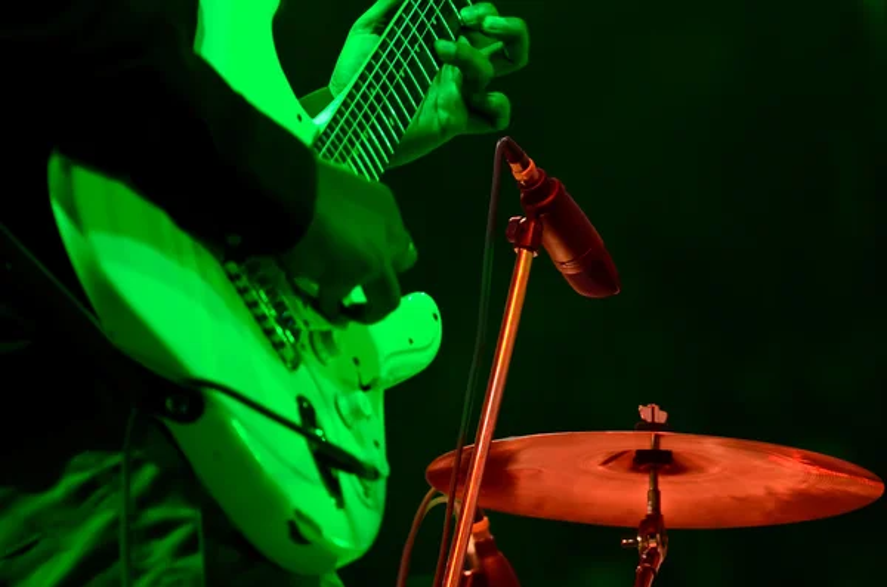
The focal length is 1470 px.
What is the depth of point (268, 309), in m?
1.087
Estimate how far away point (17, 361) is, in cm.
95.6
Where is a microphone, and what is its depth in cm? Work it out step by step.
Location: (563, 228)
Opposite edges: (504, 138), (608, 296)
Size in pixels = sqrt((608 - 504)^2 + (296 - 138)^2) = 189 px
Physical size ≈ 14.0 cm
Distance = focal length * physical size / size in pixels = 1470 * 14.0 / 189 = 108.9 cm
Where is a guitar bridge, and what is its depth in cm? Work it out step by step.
Location: (268, 305)
Opposite edges: (246, 262), (299, 364)
Size in pixels = sqrt((299 - 246)^2 + (364 - 262)^2) = 115 px
Physical size ≈ 8.5 cm
Distance = focal length * physical size / size in pixels = 1470 * 8.5 / 115 = 108.7 cm
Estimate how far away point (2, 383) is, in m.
0.956
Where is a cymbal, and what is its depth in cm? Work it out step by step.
Location: (683, 481)
Opposite edges: (426, 472), (883, 490)
Size in pixels = sqrt((883 - 426)^2 + (490 - 472)^2) = 457 px
Physical size ≈ 40.7 cm
Distance = focal length * physical size / size in pixels = 1470 * 40.7 / 457 = 130.9 cm
